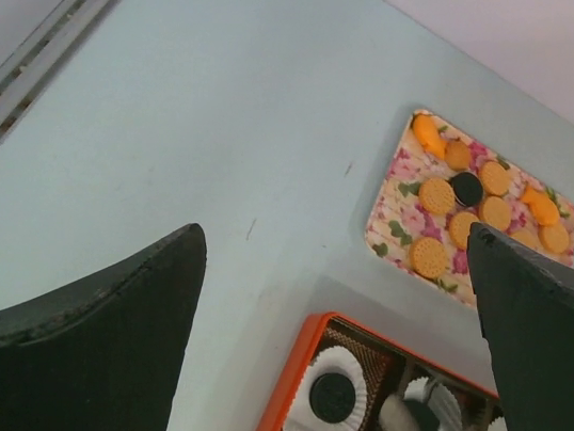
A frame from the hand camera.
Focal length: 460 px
Prompt: Were the orange cookie near (436,193) swapped with the white paper liner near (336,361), would the orange cookie near (436,193) move toward the right side of the frame?
Response: no

Prompt: After rotating the image 180 degrees, would the orange cookie near (436,193) be shown higher than the white paper liner?
Response: no

Prompt: If this photo were rotated 180 degrees, would the floral tray near (399,224) end up left of centre?
Response: yes

Prompt: Which way would a fan aimed from the white paper liner at the orange cookie near (436,193) push the air, left or right as seen by the camera?
Response: right

